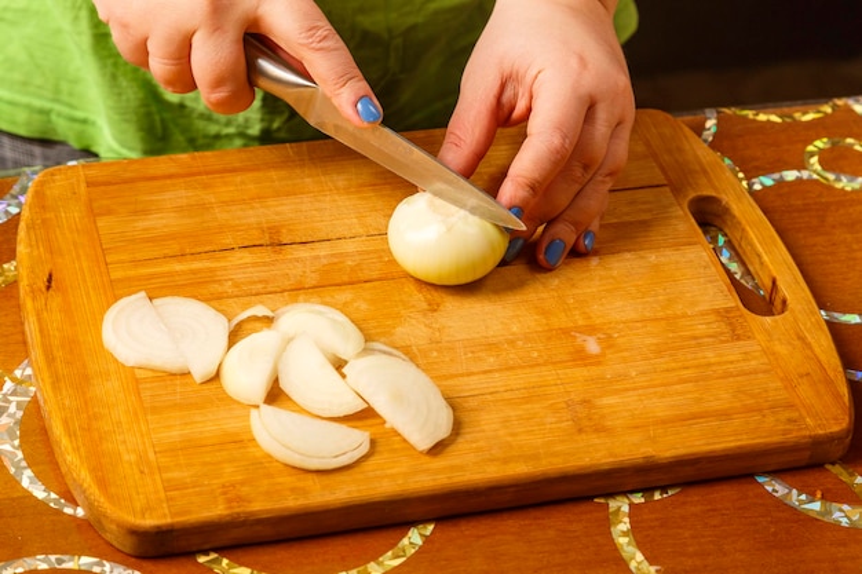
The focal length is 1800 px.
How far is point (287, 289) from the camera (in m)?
0.926
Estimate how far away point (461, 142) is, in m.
0.954
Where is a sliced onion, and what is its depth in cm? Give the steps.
Position in the image: (444, 241)
Edge pixels: (389, 225), (500, 259)
Span in pixels = √((500 - 389)² + (259 - 225)²) = 116 px
True span ≈ 6.0 cm
Depth = focal length · true span / span in pixels = 1800 · 6.0 / 116 = 93.1 cm
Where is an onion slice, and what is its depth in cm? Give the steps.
Position in the image: (307, 439)
Edge pixels: (251, 426), (365, 453)
Span in pixels = √((365 - 251)² + (453 - 426)²) = 117 px
True span ≈ 5.5 cm
Depth = focal length · true span / span in pixels = 1800 · 5.5 / 117 = 84.6 cm
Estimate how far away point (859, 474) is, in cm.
88.4
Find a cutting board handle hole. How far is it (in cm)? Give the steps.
Position in the image: (737, 258)
Edge pixels: (698, 196), (775, 314)
Span in pixels = √((775 - 698)² + (314 - 196)²) = 141 px
True span ≈ 7.8 cm
Depth = focal length · true span / span in pixels = 1800 · 7.8 / 141 = 99.6 cm
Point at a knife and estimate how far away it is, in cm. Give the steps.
Position in the image: (371, 136)
Edge pixels: (247, 59), (525, 227)
Span in pixels = √((525 - 247)² + (227 - 59)²) = 325 px
True span ≈ 16.6 cm
Depth = focal length · true span / span in pixels = 1800 · 16.6 / 325 = 91.9 cm
